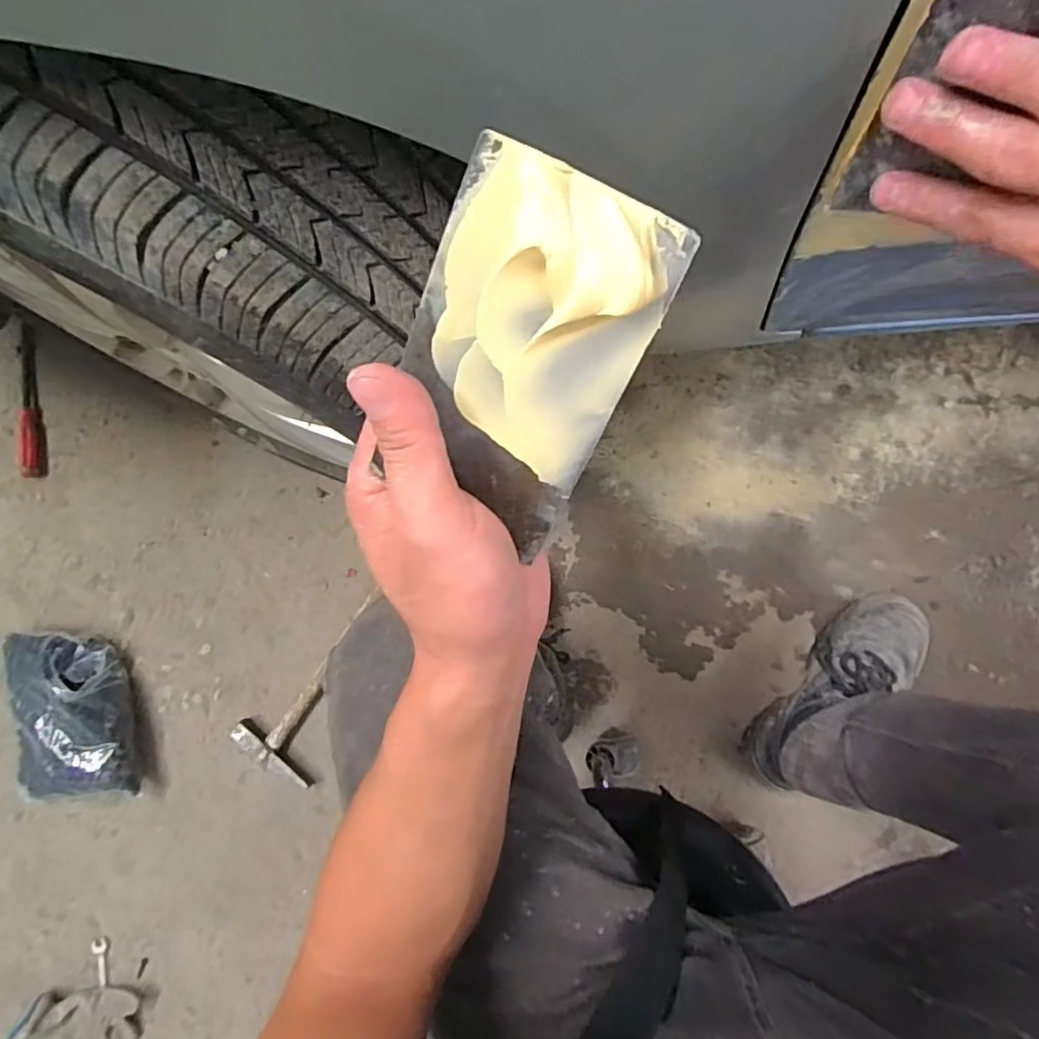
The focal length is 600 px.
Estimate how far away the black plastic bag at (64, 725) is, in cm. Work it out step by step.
Endpoints: (71, 633), (71, 797)
Real size ≈ 22.3 cm
Size in pixels = 797 − 633 = 164 px
Depth = focal length × real size / size in pixels = 600 × 22.3 / 164 = 81.6 cm
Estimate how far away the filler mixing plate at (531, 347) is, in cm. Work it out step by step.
Endpoints: (687, 226), (522, 561)
Real size ≈ 12.0 cm
Size in pixels = √((687 − 522)² + (561 − 226)²) = 373 px
Depth = focal length × real size / size in pixels = 600 × 12.0 / 373 = 19.3 cm
